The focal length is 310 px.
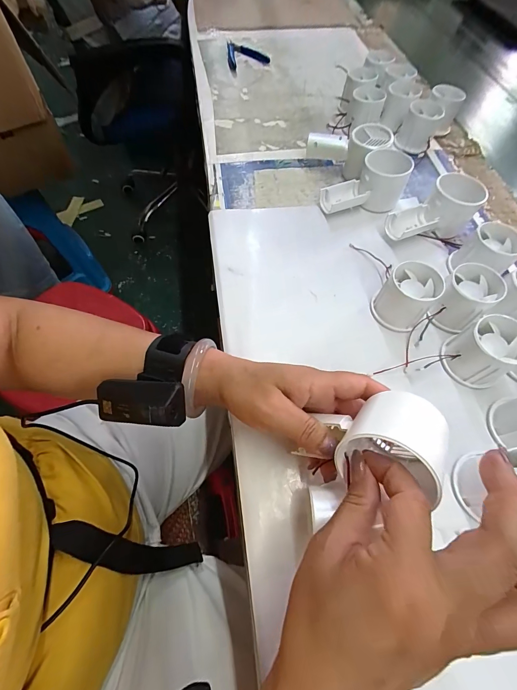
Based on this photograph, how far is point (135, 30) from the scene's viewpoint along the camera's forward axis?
0.881 meters

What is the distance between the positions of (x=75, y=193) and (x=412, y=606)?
6.385 feet

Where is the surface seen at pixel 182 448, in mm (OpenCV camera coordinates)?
(-101, 138, 409)

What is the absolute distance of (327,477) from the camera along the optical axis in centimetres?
22.9

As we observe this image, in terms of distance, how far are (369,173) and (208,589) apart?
1.748ft

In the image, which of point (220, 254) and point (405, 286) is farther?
point (220, 254)

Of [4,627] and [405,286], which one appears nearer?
[4,627]

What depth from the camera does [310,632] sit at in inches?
5.58

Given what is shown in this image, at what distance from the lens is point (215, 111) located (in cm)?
52.6

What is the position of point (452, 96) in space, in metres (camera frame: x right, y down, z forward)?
(0.300, -0.384, 0.474)

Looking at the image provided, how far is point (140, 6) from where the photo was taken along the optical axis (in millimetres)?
797

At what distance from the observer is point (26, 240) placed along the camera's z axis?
714mm

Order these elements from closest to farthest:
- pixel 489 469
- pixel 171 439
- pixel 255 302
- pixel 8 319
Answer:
pixel 489 469
pixel 8 319
pixel 255 302
pixel 171 439

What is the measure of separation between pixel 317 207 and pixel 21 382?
0.398 meters

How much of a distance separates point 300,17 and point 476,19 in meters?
0.582

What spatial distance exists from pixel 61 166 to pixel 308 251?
0.841 meters

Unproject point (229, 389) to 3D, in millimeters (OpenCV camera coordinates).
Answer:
(-21, 33, 231)

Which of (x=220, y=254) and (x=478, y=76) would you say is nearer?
(x=220, y=254)

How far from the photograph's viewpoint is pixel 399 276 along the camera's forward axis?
32.3 centimetres

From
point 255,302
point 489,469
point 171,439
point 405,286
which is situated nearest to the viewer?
point 489,469

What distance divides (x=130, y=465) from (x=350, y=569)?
1.003ft

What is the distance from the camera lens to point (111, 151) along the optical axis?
1.347 meters

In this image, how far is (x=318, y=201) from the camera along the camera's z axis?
1.386 feet
